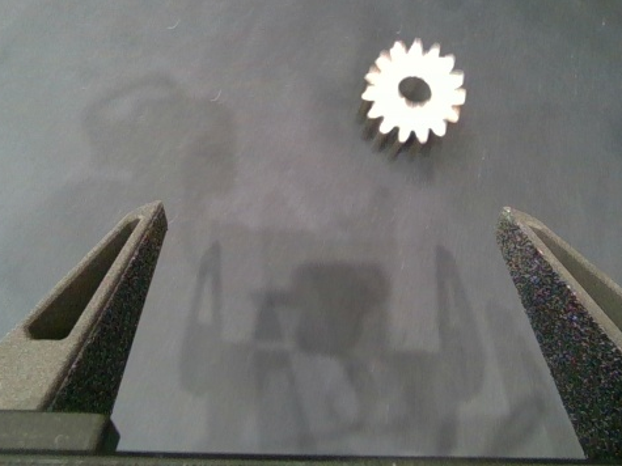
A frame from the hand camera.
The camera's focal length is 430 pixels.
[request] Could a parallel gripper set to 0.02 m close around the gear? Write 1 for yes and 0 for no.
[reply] 0
